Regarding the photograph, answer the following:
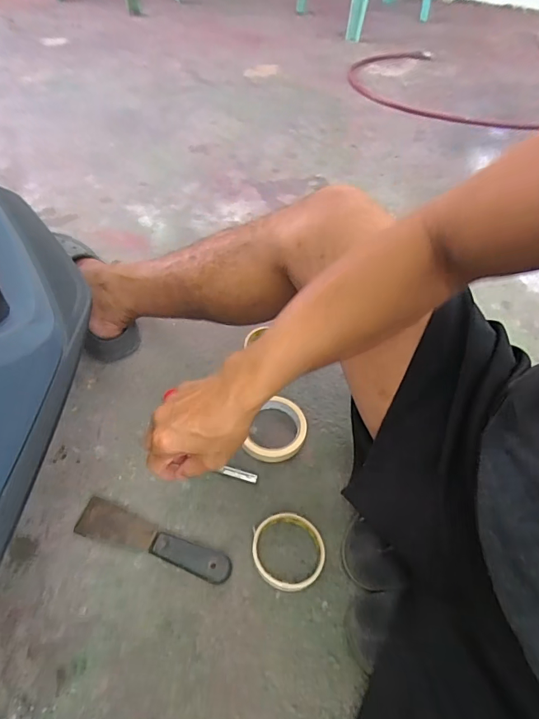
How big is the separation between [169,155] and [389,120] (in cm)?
61.9

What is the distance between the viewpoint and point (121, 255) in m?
0.828

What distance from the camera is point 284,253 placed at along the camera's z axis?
20.09 inches

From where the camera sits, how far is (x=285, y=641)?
46.0cm

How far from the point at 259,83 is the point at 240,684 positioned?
4.877ft

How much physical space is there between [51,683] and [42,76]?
1.629 m

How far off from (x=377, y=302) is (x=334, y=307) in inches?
1.36

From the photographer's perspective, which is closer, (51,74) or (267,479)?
(267,479)

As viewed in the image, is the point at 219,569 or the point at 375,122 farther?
the point at 375,122

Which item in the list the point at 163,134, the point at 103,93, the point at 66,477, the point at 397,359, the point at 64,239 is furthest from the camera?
the point at 103,93

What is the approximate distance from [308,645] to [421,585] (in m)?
0.147

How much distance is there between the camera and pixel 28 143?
42.87 inches

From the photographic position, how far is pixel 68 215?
2.988ft

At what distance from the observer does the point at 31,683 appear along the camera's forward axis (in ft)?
1.381

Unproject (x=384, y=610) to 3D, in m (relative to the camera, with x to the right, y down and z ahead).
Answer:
(0.124, 0.273, 0.469)

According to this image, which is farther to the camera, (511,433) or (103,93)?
(103,93)

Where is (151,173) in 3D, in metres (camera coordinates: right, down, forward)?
(-0.281, -0.438, 1.020)

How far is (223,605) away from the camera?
0.479 meters

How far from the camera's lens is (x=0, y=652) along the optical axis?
1.427 feet

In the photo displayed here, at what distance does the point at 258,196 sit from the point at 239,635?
83.8 centimetres

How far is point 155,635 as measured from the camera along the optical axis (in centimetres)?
45.8

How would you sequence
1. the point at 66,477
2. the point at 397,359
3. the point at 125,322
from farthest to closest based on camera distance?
1. the point at 125,322
2. the point at 66,477
3. the point at 397,359

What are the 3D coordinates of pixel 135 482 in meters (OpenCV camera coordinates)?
(-0.177, 0.164, 0.555)
